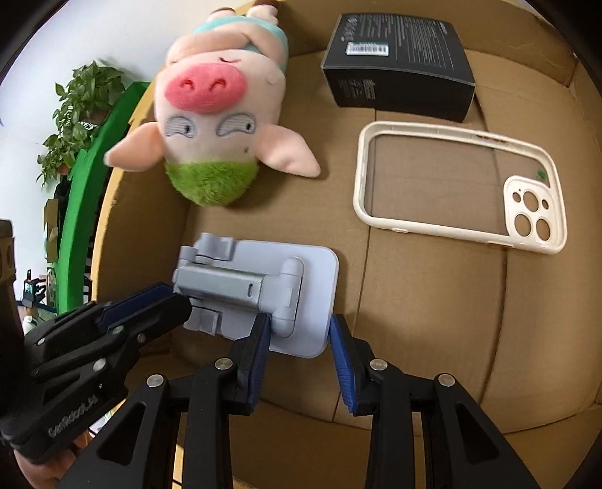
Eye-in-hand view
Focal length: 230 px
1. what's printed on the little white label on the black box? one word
Barcode
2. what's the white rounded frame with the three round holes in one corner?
A phone case
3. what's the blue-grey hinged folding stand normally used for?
Propping up a phone or tablet
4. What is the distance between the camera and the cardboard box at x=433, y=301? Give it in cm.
10.8 centimeters
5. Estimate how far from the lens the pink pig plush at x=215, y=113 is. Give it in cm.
9.3 centimeters
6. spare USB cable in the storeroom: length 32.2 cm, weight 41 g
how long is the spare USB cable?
32.2 cm
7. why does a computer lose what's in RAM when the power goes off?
RAM is volatile, so it needs constant power to hold its data.
